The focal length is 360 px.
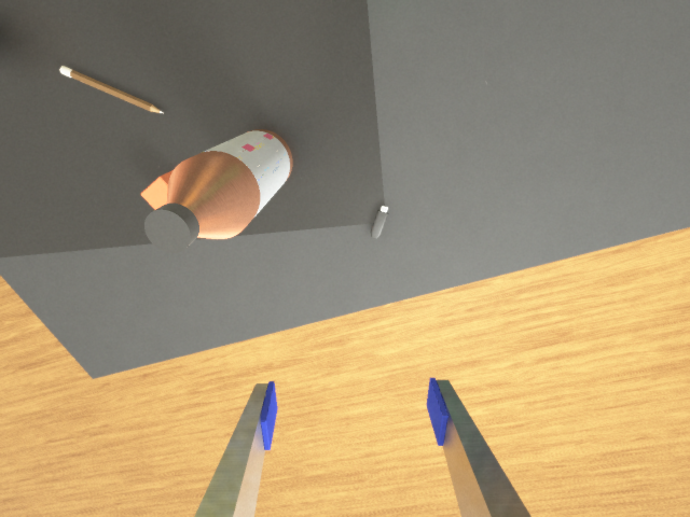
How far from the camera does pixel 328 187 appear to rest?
429mm

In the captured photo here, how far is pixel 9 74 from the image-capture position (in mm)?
400

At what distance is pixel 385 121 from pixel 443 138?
6.7cm

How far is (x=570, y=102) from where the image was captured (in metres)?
0.37

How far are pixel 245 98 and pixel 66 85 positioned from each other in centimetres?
20.4

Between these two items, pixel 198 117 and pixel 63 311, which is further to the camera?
pixel 63 311

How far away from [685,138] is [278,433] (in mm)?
2188

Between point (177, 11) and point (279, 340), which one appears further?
point (279, 340)

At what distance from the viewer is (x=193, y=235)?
0.23 m

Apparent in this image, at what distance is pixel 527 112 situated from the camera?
1.230ft

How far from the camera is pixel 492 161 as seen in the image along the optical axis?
1.312 ft

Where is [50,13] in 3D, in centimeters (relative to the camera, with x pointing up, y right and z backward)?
(25.3, -30.4, -36.9)

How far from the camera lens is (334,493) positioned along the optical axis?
231.3 centimetres

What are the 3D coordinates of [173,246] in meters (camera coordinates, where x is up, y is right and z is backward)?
(0.008, -0.112, -0.233)

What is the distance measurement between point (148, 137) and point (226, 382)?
1.76 m

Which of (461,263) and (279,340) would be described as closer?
(461,263)

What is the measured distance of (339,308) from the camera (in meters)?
0.51
